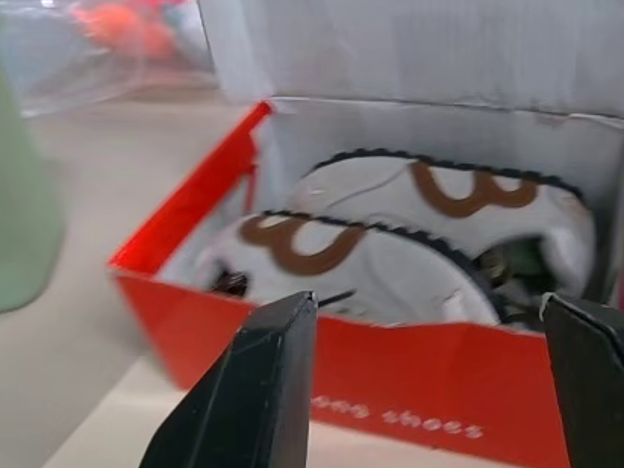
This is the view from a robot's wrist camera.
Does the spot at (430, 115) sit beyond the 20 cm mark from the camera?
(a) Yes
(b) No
a
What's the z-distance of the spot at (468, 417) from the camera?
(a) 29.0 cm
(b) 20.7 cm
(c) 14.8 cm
b
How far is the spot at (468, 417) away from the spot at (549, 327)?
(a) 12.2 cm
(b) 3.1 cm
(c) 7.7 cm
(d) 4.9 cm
a
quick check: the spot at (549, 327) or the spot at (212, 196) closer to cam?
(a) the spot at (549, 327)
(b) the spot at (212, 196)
a
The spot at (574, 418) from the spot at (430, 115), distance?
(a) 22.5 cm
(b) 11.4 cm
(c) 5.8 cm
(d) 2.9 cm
a
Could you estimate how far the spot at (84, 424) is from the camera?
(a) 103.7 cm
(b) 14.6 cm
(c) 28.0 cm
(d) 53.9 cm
c
